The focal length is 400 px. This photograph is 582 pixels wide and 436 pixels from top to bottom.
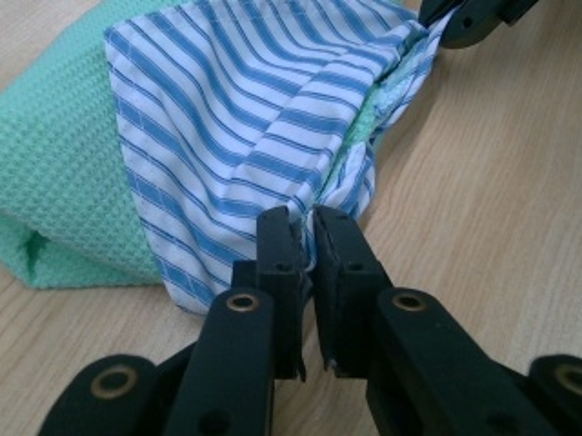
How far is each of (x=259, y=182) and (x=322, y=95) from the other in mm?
28

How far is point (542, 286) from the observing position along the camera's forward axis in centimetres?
12.0

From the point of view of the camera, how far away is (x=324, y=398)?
10.2 cm

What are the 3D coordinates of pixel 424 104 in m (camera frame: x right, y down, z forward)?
(0.050, -0.042, 0.151)

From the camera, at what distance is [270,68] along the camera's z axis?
5.02 inches

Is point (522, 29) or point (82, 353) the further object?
point (522, 29)

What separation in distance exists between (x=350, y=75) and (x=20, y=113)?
80 mm

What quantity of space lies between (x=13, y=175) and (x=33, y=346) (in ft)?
0.18

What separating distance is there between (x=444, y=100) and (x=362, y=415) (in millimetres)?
114

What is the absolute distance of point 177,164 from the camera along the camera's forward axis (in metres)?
0.09

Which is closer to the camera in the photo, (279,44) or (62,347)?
(62,347)

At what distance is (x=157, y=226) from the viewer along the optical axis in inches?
3.46

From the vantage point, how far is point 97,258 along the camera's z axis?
9.0cm

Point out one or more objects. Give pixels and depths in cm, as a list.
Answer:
- striped fabric [257, 117]: 11.7 cm

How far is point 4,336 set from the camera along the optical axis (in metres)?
0.11

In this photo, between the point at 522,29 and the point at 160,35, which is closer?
the point at 160,35

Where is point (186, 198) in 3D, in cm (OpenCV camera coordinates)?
(-2.5, -0.5, 9.3)

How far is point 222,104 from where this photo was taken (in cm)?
11.4
